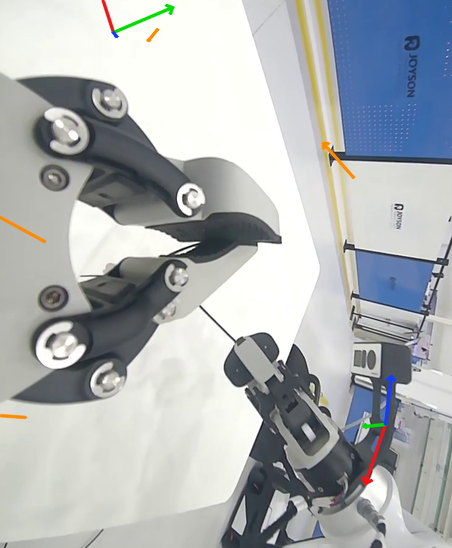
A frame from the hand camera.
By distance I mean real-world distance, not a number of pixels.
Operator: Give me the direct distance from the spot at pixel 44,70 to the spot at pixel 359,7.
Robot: 214 cm or so.
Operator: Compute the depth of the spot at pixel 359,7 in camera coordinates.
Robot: It's 144 cm away.
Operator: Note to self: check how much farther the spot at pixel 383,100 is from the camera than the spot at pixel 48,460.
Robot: Around 158 cm, I think.
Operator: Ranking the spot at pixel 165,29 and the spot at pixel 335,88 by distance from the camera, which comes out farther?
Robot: The spot at pixel 335,88 is the more distant one.
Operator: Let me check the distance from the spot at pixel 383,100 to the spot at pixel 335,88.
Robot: It's about 44 cm.
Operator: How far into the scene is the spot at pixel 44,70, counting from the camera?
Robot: I'd estimate 19 cm.
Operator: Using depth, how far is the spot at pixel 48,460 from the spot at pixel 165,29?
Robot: I'd say 41 cm.
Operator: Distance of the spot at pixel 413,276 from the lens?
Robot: Maybe 342 cm.
